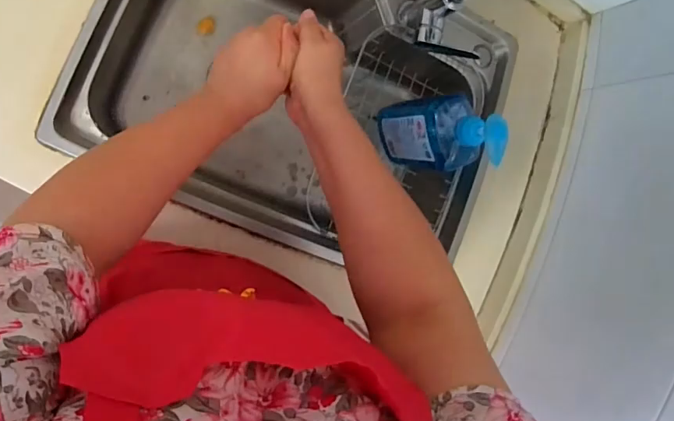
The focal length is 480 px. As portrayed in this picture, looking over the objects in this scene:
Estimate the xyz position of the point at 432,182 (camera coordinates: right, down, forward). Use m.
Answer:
(0.157, -0.042, 0.779)

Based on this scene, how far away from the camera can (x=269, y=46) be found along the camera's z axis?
415 millimetres

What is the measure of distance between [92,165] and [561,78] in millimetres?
745

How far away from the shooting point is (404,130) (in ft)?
2.186

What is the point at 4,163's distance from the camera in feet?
1.674

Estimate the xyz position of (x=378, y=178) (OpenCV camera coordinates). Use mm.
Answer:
(36, -26, 411)

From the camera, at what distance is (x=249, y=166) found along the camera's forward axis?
799mm

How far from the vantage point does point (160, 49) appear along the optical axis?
2.398ft

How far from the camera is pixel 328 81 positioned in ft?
1.400

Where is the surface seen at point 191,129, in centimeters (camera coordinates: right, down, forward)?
(-11.9, -6.6, 37.9)

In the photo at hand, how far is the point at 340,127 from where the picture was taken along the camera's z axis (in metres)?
0.422

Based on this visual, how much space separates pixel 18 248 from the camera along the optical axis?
0.247 meters

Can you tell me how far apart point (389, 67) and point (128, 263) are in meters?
0.511

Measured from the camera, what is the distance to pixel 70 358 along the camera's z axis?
0.735 feet
